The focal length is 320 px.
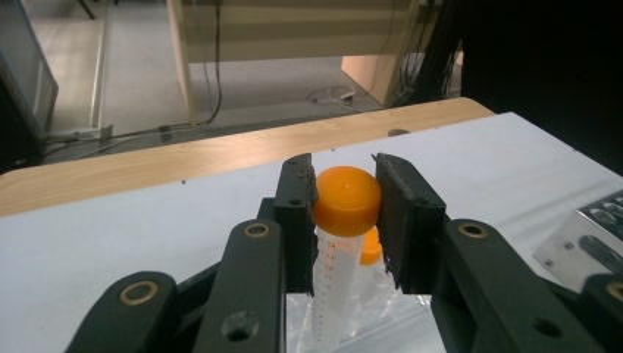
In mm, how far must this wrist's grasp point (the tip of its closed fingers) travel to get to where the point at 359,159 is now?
332

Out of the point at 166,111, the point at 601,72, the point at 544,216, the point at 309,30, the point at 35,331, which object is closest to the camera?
the point at 35,331

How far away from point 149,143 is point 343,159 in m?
1.320

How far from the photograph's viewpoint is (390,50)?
5.733ft

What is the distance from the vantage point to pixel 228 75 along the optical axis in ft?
6.956

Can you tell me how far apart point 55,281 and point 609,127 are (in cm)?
129.6

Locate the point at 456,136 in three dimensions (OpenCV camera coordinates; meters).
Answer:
(0.235, -0.066, 0.516)

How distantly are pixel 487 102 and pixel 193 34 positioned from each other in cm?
127.2

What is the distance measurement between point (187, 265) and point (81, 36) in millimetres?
2837

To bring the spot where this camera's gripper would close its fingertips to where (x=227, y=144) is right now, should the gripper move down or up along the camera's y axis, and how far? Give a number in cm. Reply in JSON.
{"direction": "up", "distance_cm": 4.8}

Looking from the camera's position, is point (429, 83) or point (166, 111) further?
point (166, 111)

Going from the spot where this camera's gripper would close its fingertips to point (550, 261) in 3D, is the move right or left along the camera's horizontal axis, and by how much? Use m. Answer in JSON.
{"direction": "right", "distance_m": 0.237}

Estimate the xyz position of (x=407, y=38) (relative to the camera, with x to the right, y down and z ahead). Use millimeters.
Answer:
(524, -747, 1725)

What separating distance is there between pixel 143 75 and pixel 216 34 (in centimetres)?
91.8

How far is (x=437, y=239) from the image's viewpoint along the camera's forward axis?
78mm

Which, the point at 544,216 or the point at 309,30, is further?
the point at 309,30

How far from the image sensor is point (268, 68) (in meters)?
2.283

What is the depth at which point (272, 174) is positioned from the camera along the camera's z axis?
39.5 centimetres

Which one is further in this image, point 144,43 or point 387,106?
point 144,43

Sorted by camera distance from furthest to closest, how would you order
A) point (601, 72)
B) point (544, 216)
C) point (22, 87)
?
point (22, 87) → point (601, 72) → point (544, 216)

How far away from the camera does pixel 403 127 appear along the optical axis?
21.84 inches

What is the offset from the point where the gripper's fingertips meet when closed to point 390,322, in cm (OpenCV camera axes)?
(5.7, 12.2, 15.9)

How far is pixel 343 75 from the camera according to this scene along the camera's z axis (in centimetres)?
234.1

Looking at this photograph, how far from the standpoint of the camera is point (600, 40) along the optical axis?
917mm

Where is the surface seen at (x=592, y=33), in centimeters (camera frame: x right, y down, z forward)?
(82.5, -42.1, 93.0)

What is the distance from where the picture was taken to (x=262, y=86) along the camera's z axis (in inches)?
81.38

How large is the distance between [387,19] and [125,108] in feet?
4.739
